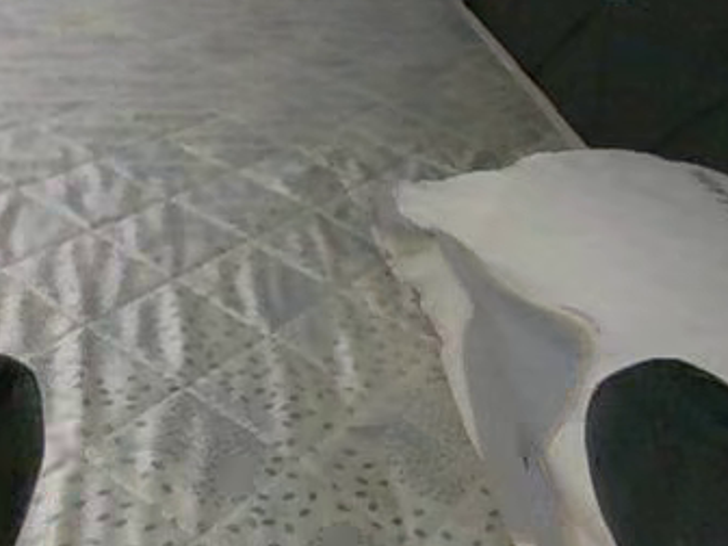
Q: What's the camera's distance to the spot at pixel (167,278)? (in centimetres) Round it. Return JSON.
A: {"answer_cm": 71}
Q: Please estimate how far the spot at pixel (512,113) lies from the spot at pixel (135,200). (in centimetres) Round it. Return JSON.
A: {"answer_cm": 53}
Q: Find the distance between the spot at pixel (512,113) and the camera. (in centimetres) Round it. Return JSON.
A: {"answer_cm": 113}
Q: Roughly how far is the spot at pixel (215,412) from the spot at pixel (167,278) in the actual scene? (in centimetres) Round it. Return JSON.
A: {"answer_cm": 16}
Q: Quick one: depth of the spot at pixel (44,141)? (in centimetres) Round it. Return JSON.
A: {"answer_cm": 85}
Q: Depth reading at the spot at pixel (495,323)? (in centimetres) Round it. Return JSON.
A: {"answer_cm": 59}
